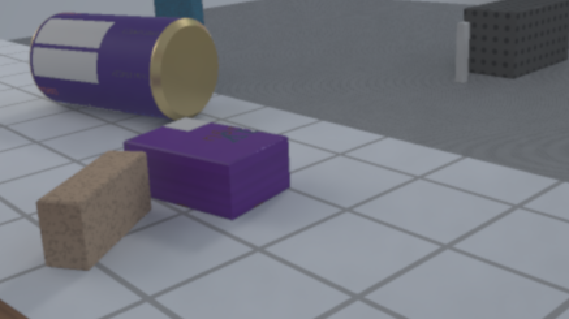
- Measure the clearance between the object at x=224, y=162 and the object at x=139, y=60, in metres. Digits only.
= 0.06
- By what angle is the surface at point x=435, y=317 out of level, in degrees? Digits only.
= 0
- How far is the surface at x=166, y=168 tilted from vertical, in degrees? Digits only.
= 0
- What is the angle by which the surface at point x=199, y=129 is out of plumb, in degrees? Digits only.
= 90
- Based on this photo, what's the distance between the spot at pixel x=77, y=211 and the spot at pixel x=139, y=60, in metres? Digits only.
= 0.18
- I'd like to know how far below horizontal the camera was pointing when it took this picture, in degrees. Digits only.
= 20
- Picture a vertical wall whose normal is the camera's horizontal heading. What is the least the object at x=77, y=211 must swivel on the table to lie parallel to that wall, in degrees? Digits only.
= 76
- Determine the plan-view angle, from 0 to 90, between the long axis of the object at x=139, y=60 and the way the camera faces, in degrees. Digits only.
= 57
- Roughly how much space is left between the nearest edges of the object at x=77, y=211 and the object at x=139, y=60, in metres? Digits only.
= 0.11
